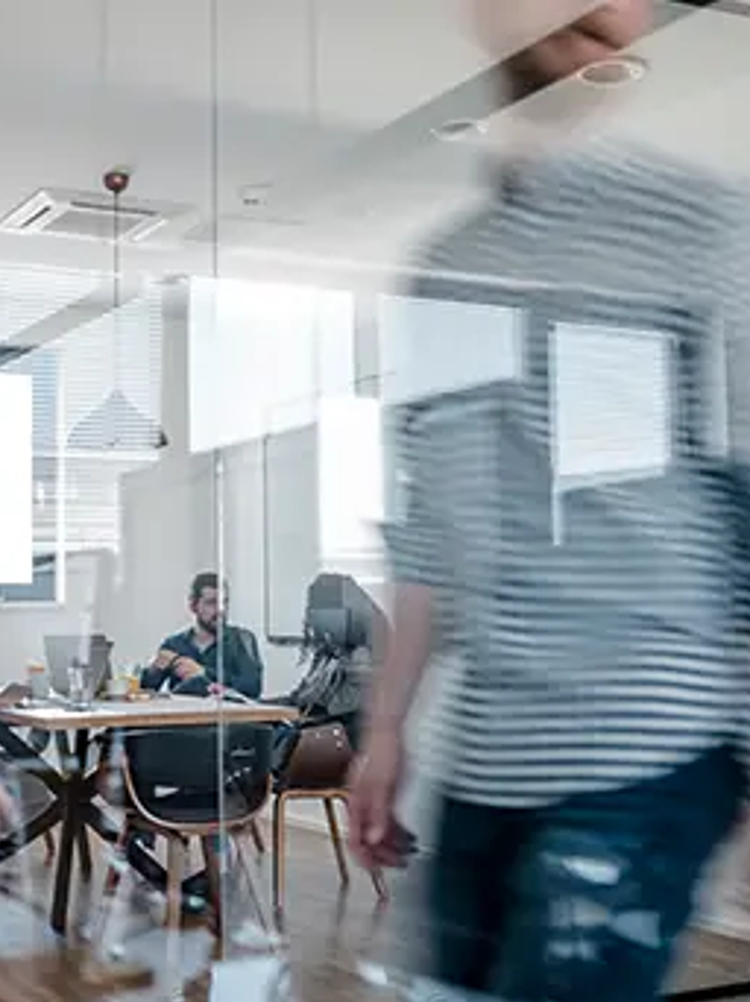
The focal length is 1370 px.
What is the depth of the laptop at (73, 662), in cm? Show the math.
Endpoints: (45, 665), (111, 665)
Actual size ≈ 20.3 cm
Size in pixels = 111 - 45 = 66 px
Depth = focal length × actual size / size in pixels = 1370 × 20.3 / 66 = 421.4 cm
